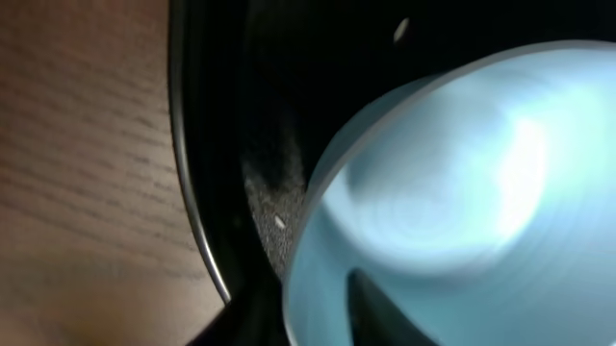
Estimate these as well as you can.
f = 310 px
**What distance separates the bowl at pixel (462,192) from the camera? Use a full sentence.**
From the lens, the bowl at pixel (462,192) is about 123 mm away.

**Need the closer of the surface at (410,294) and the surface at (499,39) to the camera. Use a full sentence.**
From the camera's viewpoint, the closer of the surface at (410,294) and the surface at (499,39) is the surface at (499,39).

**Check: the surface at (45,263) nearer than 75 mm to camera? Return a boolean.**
false

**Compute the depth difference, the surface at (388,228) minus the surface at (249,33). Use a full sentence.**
The offset in depth of the surface at (388,228) relative to the surface at (249,33) is 30 mm.

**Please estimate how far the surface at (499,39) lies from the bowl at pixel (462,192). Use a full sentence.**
The vector from the surface at (499,39) to the bowl at pixel (462,192) has a length of 56 mm.

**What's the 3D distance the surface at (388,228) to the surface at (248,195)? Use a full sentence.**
The 3D distance between the surface at (388,228) and the surface at (248,195) comes to 57 mm.

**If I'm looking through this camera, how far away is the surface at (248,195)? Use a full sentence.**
The photo places the surface at (248,195) at a depth of 117 mm.

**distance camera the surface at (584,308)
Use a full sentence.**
In camera coordinates, the surface at (584,308) has a depth of 116 mm.

